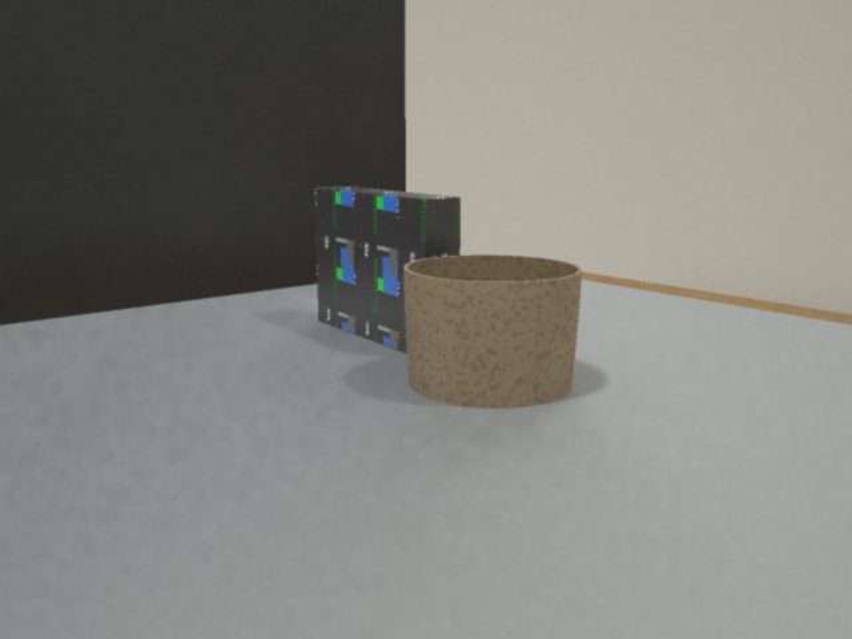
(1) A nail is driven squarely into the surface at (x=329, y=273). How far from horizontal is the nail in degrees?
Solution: 0°
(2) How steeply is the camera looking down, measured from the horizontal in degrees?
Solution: 13°
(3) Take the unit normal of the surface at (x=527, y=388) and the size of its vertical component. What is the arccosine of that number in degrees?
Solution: 87°
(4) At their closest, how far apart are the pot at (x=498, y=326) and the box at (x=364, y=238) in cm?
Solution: 1.0 centimetres
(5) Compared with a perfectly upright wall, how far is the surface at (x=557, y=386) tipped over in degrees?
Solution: 4°
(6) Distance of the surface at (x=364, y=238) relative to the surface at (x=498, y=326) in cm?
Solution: 18.2 centimetres
